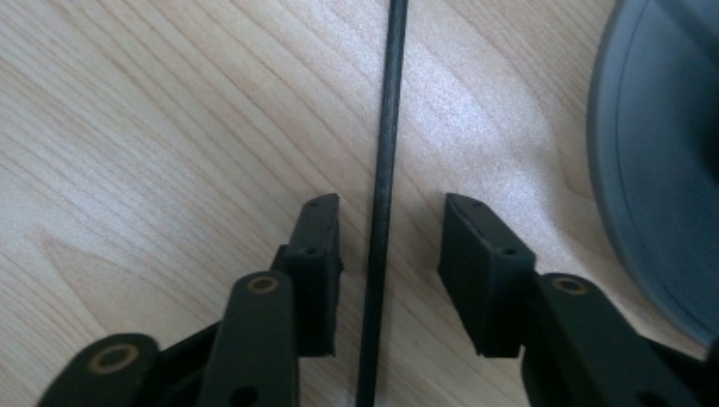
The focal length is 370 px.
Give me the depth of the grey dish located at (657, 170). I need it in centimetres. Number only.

10.3

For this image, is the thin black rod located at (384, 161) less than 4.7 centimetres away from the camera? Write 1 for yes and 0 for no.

0

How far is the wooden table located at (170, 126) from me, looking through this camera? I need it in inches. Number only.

4.2

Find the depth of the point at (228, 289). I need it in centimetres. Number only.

11.2

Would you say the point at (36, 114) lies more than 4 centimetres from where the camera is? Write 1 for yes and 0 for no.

1

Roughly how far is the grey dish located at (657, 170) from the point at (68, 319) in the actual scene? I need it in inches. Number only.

7.1

